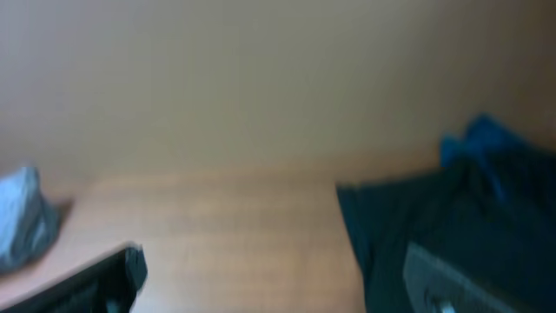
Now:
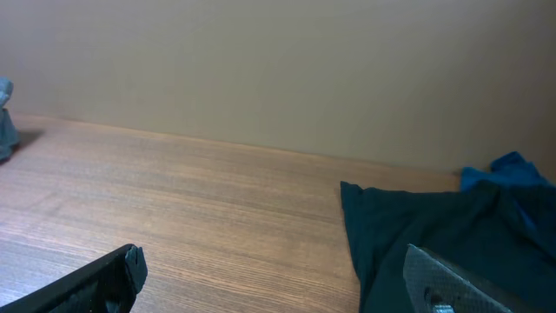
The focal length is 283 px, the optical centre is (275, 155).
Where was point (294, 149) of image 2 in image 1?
[290, 159]
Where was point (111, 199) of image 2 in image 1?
[152, 251]
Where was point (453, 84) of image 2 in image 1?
[412, 73]
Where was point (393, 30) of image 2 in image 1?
[347, 41]
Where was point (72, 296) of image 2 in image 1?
on the gripper
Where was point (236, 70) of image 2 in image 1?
[222, 107]
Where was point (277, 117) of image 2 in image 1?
[268, 137]
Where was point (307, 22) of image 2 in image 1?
[271, 52]
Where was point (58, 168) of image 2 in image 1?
[100, 233]
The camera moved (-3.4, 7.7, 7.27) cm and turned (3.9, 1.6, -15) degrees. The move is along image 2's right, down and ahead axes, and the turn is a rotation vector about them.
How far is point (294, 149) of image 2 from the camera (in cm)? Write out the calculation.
Same point in image 1: (290, 159)
Lens distortion: small
Without the rotation = (290, 159) rotated by (-3.9, -1.6, 15) degrees = (278, 181)
Parallax in y = 181 - 149 = 32 px
Pixels from centre = 181 - 155 = 26 px
Depth = (focal length * move down - pixels from centre * move ahead) / parallax = (283 * 7.7 - 26 * 7.27) / 32 = (2179.1 - 189.02) / 32 = 1990.08 / 32 = 62.2 cm
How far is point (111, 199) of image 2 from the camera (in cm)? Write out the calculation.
Same point in image 1: (152, 251)
Lens distortion: small
Without the rotation = (152, 251) rotated by (-3.9, -1.6, 15) degrees = (116, 236)
Parallax in y = 236 - 199 = 37 px
Pixels from centre = 236 - 155 = 81 px
Depth = (focal length * move down - pixels from centre * move ahead) / parallax = (283 * 7.7 - 81 * 7.27) / 37 = (2179.1 - 588.87) / 37 = 1590.23 / 37 = 43.0 cm
